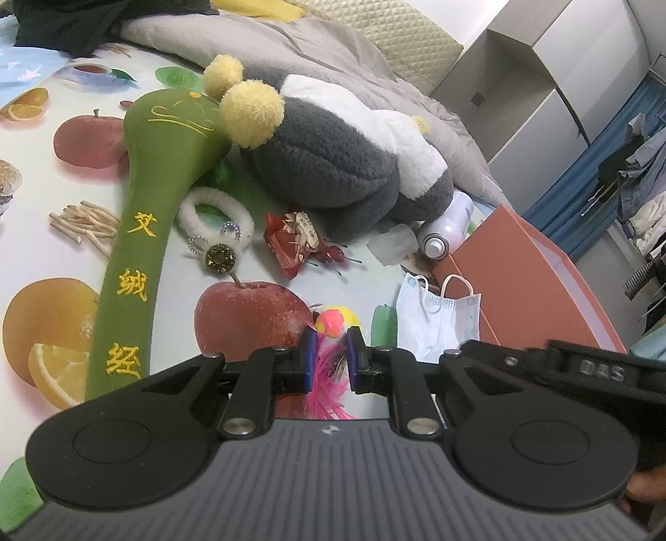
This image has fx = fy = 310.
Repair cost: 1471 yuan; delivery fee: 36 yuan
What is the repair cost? 1471 yuan
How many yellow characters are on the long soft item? There are three yellow characters on it.
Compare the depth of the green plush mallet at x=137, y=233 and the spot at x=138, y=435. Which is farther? Ranking the green plush mallet at x=137, y=233 and the spot at x=138, y=435 by depth, the farther comes out as the green plush mallet at x=137, y=233.
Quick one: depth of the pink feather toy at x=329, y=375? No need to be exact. The depth of the pink feather toy at x=329, y=375 is 14 cm.
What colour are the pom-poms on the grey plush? Pale yellow
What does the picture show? A black gripper reaches over a fruit-printed surface holding a pink feathery toy, a green plush item, a grey and white plush, a face mask and other small things, with a bed and cabinets behind.
